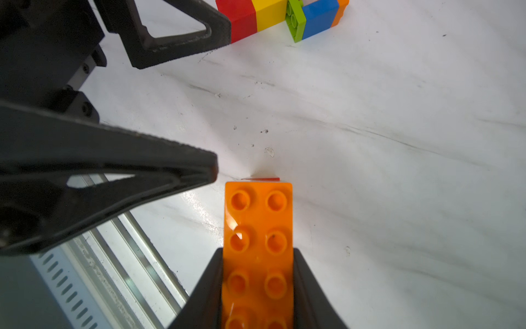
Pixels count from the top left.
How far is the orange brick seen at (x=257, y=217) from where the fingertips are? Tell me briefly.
The fingertips are 0.031 meters from the orange brick seen at (x=257, y=217).
